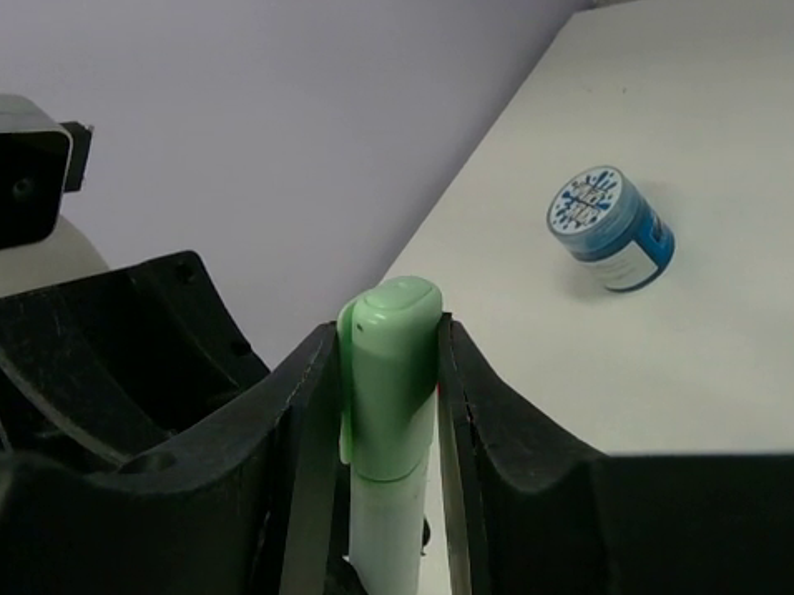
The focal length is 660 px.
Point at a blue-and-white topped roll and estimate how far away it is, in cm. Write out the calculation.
Location: (600, 216)
Edge pixels: (566, 184), (658, 275)
Apparent size = √((658 - 566)² + (275 - 184)²) = 129 px
Real size ≈ 9.1 cm
Depth = focal length × real size / apparent size = 660 × 9.1 / 129 = 46.6 cm
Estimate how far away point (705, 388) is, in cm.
38.4
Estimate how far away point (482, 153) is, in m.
0.755
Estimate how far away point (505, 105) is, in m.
0.805
